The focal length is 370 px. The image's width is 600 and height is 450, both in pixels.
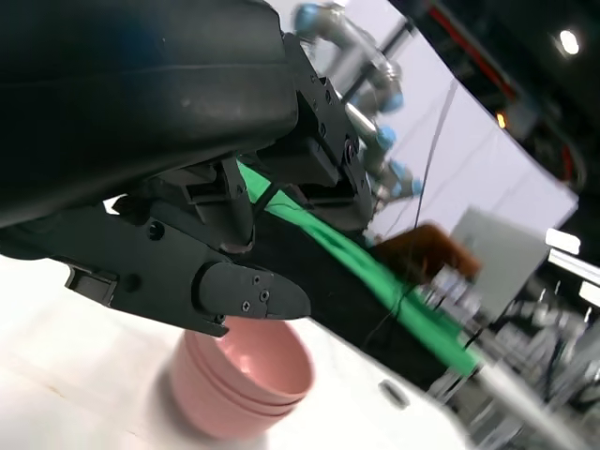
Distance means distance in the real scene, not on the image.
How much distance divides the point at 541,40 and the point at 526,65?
6.16 inches

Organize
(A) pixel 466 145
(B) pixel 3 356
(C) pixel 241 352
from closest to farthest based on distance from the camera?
(B) pixel 3 356
(C) pixel 241 352
(A) pixel 466 145

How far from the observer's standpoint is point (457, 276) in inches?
47.78

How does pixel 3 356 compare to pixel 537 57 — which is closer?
pixel 3 356

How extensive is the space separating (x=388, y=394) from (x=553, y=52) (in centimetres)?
256.0

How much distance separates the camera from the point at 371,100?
59.32 inches

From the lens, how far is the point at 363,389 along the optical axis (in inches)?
22.83

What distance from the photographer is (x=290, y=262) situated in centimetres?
89.8

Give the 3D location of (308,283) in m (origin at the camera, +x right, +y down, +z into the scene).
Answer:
(0.009, 0.143, 0.908)

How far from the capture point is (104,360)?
288 mm

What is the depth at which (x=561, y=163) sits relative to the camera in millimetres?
2454

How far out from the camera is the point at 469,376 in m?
1.028

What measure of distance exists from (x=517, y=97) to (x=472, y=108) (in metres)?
0.884

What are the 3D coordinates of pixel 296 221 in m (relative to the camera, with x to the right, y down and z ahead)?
(-0.021, -0.008, 0.931)

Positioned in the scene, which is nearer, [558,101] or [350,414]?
[350,414]

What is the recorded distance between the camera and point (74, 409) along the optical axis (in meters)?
0.239

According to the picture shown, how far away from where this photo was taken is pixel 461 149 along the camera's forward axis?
1.761m

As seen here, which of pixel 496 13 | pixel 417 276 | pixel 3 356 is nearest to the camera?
pixel 3 356

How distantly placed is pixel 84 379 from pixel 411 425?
50.4 cm

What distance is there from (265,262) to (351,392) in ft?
1.353

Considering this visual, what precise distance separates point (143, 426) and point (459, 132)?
71.03 inches

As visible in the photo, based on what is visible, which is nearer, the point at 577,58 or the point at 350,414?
the point at 350,414

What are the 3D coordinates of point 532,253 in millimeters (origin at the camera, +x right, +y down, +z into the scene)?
(780, 98, 1262)
